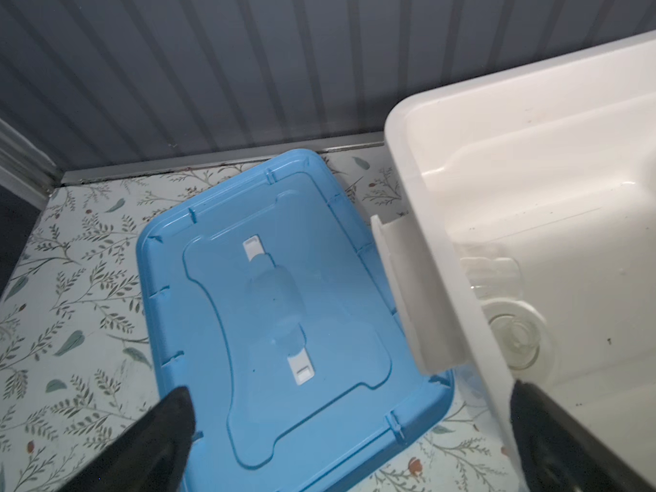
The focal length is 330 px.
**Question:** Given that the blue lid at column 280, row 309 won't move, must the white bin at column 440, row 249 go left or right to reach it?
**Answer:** left

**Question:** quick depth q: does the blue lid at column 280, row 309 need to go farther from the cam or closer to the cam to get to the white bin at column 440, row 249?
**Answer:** closer

